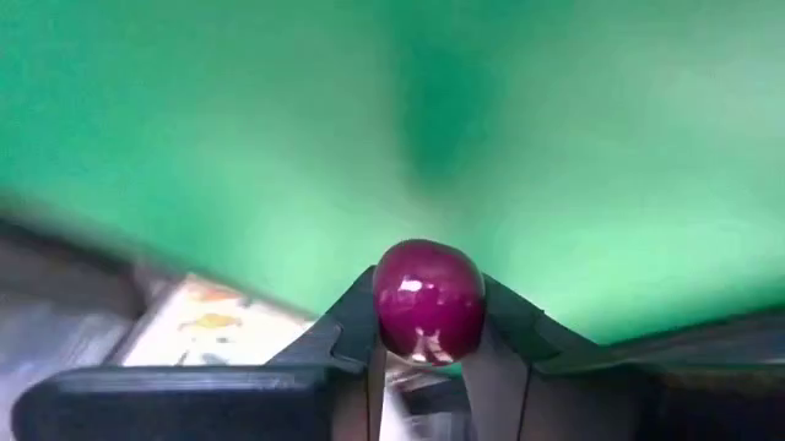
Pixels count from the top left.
Please check if the glossy dark red round fruit at (428, 308)'s width goes beyond 6 cm. Write 1 for yes and 0 for no. -> 0
camera to the glossy dark red round fruit at (428, 308) distance pls
No need to be exact. -> 8 cm
